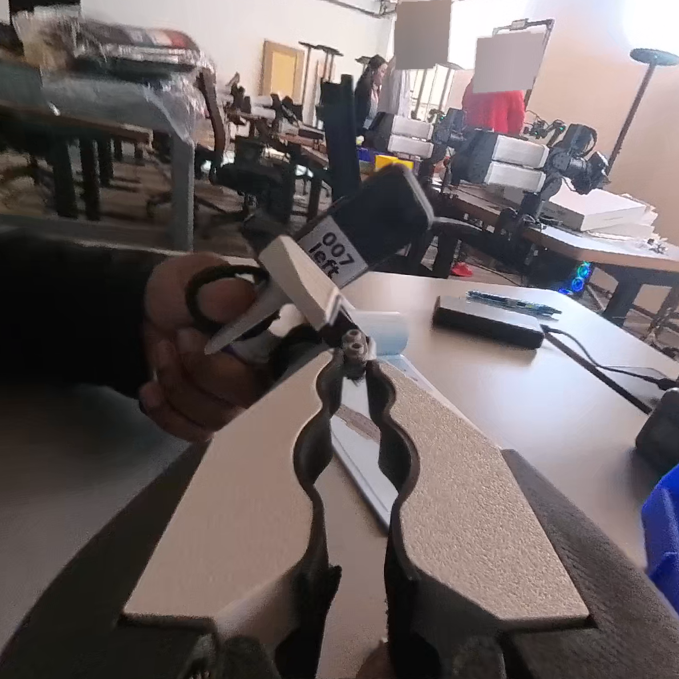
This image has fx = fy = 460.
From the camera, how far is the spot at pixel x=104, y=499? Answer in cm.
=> The camera is 23.8 cm from the spot at pixel x=104, y=499.
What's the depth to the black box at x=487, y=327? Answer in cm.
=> Roughly 53.8 cm from the viewpoint.
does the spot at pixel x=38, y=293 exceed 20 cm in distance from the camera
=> Yes
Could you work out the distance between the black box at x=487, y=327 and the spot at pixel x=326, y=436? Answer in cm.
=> Approximately 46.9 cm.
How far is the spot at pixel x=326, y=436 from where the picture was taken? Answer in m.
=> 0.105 m or so.
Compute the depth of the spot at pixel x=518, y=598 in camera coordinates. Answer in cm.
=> The camera is 6.1 cm from the spot at pixel x=518, y=598.
